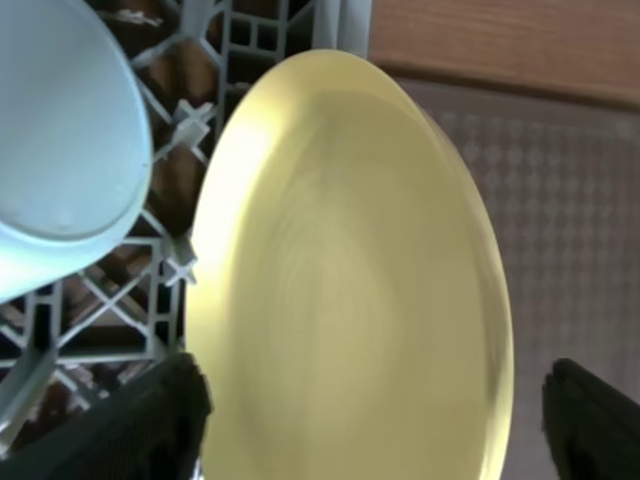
Check the distance from my fingertips to the yellow plate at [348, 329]. Report lengths in cm. Digits only.
7.6
